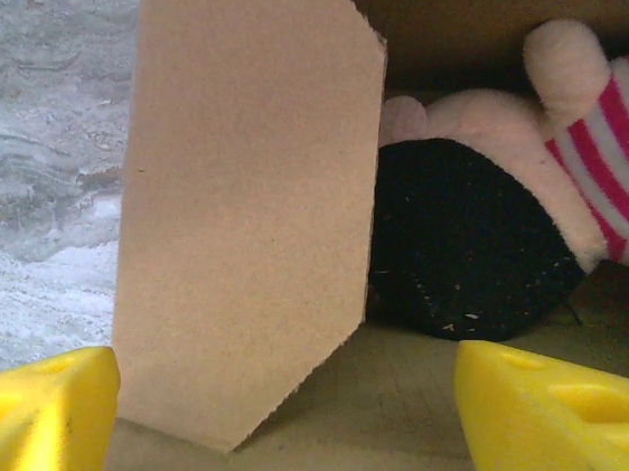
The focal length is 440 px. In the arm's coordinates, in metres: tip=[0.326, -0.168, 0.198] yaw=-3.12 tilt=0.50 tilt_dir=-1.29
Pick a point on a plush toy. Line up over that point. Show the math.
Plush toy: pixel (494, 214)
Spot straight below the gripper: (324, 269)
Error right in the image ≈ 0.070 m
Error up in the image ≈ 0.034 m
Image right, in the arm's axes = (cos(yaw), sin(yaw)) = (cos(-3.12), sin(-3.12)) = (-1.000, -0.022)
Image up, in the arm's axes = (-sin(yaw), cos(yaw)) = (0.022, -1.000)
Move = error right × image right + error up × image up = 0.070 × (-1.000, -0.022) + 0.034 × (0.022, -1.000) = (-0.069, -0.036) m
Goal = tip + move = (0.326, -0.168) + (-0.069, -0.036) = (0.257, -0.204) m
Distance to move = √((-0.069)² + (-0.036)²) = 0.078 m
Lined up before the move (within 0.02 m)? 0.078 ≥ 0.02, so no
